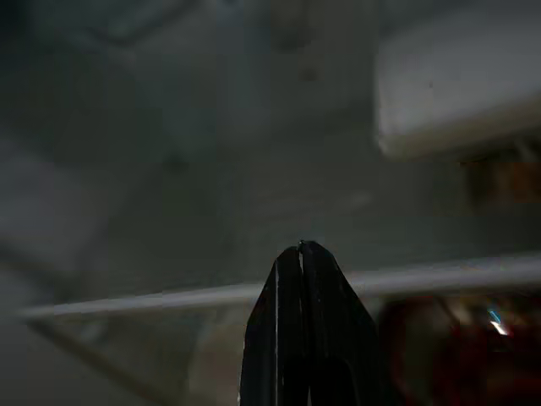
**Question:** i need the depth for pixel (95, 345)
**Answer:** 34.8 centimeters

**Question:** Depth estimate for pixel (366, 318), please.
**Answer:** 7.5 centimeters

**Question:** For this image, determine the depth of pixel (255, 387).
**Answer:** 6.6 centimeters

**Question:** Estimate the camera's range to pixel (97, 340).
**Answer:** 35.1 centimeters

